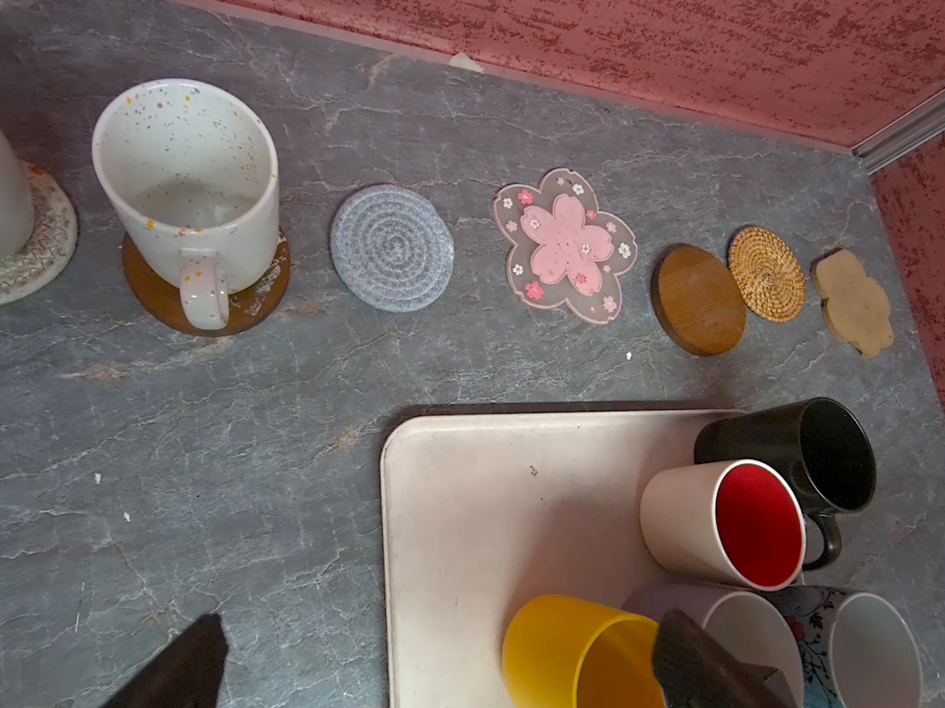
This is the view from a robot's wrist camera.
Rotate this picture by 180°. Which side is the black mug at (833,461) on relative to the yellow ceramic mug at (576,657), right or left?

Left

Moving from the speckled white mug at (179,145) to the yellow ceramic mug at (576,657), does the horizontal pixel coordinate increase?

Yes

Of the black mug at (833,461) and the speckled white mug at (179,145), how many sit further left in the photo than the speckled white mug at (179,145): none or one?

None

